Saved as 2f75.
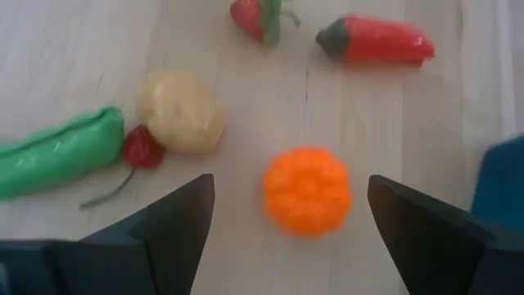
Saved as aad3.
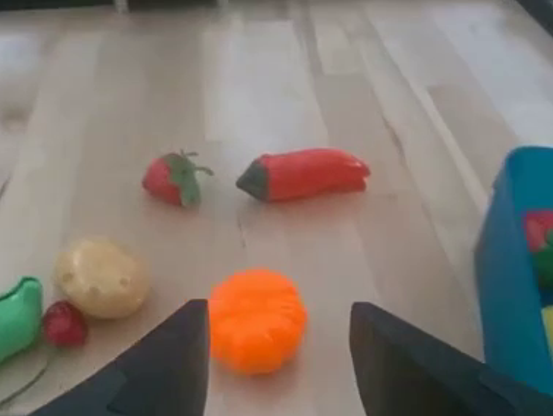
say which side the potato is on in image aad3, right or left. left
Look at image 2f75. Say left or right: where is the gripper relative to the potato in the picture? right
